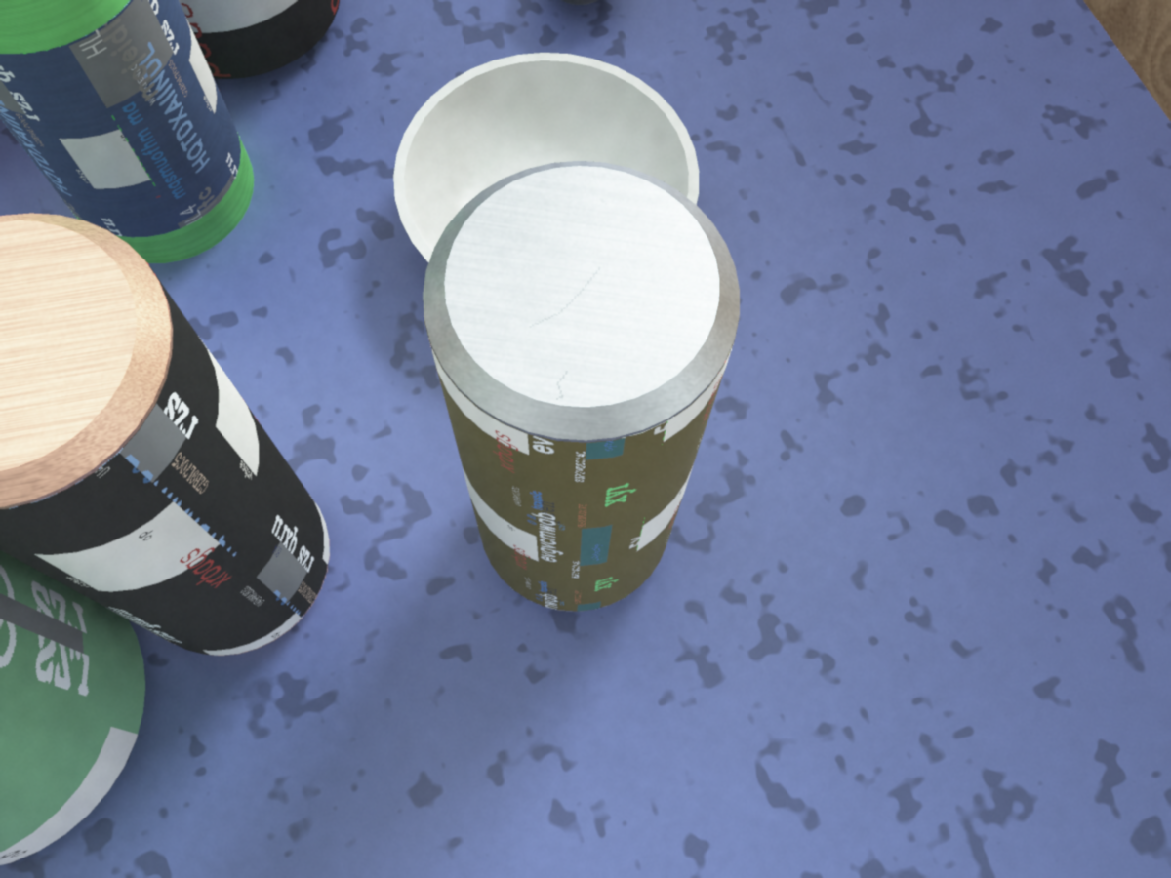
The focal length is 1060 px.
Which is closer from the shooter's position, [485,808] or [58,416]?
[58,416]

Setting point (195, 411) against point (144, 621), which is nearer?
point (195, 411)

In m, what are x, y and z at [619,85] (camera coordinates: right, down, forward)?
(0.010, -0.108, 0.324)

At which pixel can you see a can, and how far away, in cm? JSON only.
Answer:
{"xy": [579, 369], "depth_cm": 16.7}

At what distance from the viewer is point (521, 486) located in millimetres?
195

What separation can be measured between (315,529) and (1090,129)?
280 millimetres

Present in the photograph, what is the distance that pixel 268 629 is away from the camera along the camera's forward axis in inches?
10.64

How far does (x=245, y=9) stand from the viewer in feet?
1.050

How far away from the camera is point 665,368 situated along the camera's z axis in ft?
0.550

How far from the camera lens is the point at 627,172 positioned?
18.2cm

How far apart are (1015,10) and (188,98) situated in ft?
0.907

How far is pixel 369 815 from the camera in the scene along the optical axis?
0.880ft

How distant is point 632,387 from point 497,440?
0.027 meters

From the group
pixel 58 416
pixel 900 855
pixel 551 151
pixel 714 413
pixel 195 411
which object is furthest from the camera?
pixel 551 151

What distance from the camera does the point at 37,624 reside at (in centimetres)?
21.9

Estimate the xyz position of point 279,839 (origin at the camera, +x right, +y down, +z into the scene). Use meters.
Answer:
(-0.077, 0.101, 0.266)

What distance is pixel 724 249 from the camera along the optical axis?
0.179 meters

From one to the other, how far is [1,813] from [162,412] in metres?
0.112
